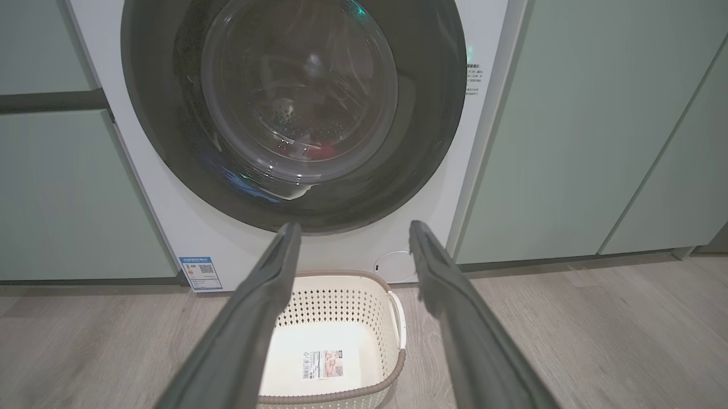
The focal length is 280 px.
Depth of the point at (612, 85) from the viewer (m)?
0.473 m

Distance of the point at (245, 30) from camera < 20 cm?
No

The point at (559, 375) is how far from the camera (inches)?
21.4 in

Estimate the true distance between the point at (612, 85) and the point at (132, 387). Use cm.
105.1 cm

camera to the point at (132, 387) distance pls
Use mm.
514 mm

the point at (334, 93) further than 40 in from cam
No

